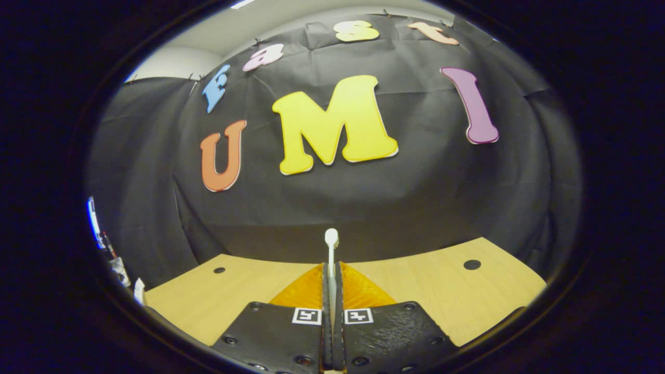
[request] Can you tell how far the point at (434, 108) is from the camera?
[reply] The photo places the point at (434, 108) at a depth of 34.4 centimetres.
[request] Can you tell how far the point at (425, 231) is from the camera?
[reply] The photo places the point at (425, 231) at a depth of 41.5 centimetres.
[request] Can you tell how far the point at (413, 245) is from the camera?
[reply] The photo places the point at (413, 245) at a depth of 43.5 centimetres.
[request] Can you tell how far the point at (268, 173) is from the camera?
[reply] The photo places the point at (268, 173) at a depth of 49.8 centimetres.
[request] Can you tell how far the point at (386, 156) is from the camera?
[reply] The photo places the point at (386, 156) at a depth of 40.8 centimetres.
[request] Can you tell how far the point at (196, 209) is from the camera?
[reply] The photo places the point at (196, 209) at a depth of 60.3 centimetres.
